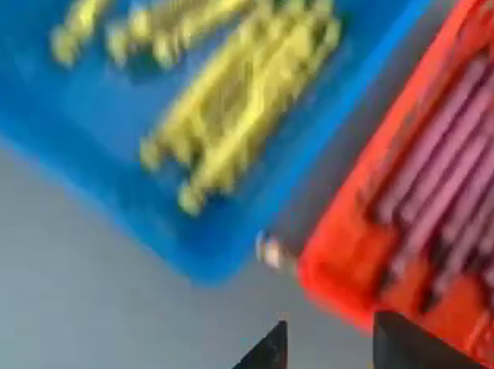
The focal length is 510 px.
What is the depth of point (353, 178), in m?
0.156
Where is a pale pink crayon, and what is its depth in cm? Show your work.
Position in the image: (425, 146)
Edges: (378, 220), (483, 55)
Apparent span = sqrt((483 - 378)**2 + (220 - 55)**2) = 196 px
True span ~ 8.1 cm
Distance = focal length * true span / apparent span = 510 * 8.1 / 196 = 21.1 cm
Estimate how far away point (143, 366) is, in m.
0.200
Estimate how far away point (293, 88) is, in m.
0.198
